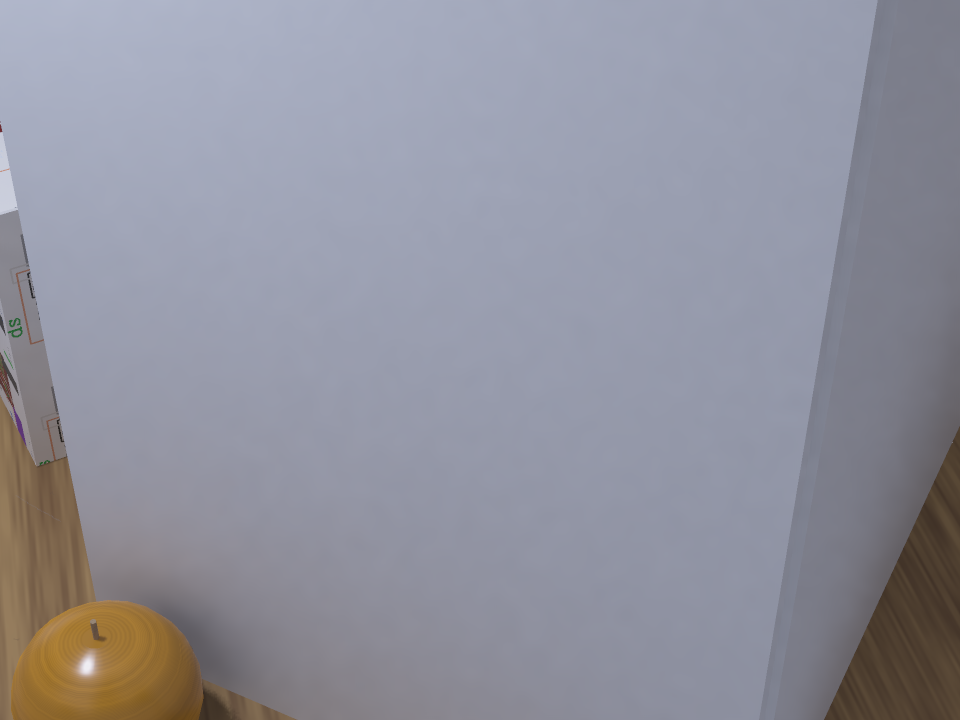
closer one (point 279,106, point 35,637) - Point 279,106
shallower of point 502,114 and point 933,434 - Point 502,114
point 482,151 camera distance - 0.57 m
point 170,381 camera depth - 0.71 m
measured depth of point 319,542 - 0.73 m
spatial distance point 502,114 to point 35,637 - 0.35 m
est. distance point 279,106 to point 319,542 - 0.20 m
